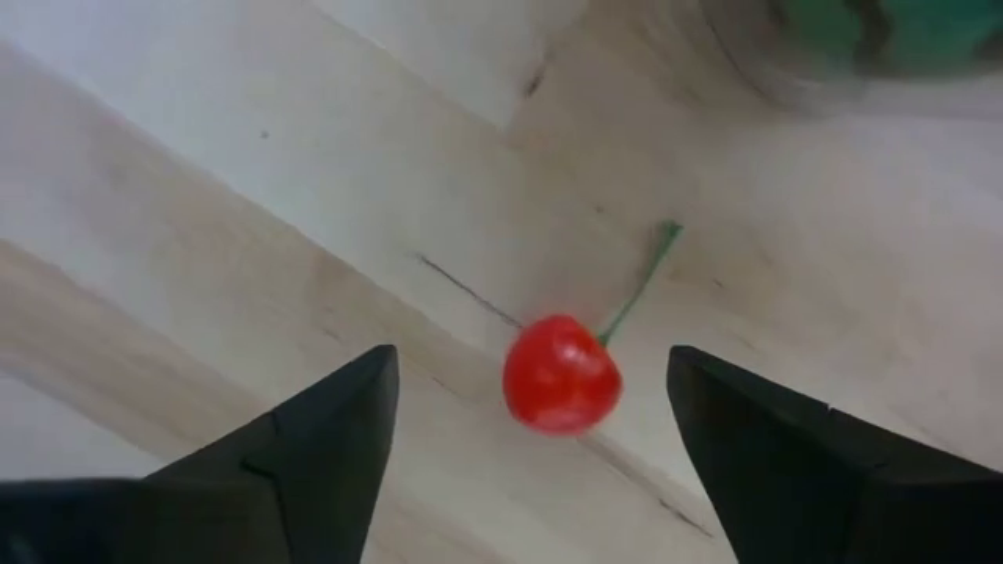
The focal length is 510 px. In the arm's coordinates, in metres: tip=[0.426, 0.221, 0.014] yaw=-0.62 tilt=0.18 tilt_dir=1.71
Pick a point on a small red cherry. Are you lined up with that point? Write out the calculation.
Small red cherry: pixel (560, 373)
Where the gripper would land: (550, 368)
Error right in the image ~ 0.002 m
Error up in the image ~ -0.001 m
Image right, in the arm's axes = (cos(yaw), sin(yaw)) = (cos(-0.62), sin(-0.62)) = (0.814, -0.581)
Image up, in the arm's axes = (-sin(yaw), cos(yaw)) = (0.581, 0.814)
Move = error right * image right + error up * image up = 0.002 * (0.814, -0.581) + (-0.001) * (0.581, 0.814) = (0.001, -0.002) m
Goal = tip + move = (0.426, 0.221) + (0.001, -0.002) = (0.427, 0.219) m
Length of the move = sqrt(0.001**2 + (-0.002)**2) = 0.002 m
Lined up (within 0.02 m)? 0.002 < 0.02, so yes
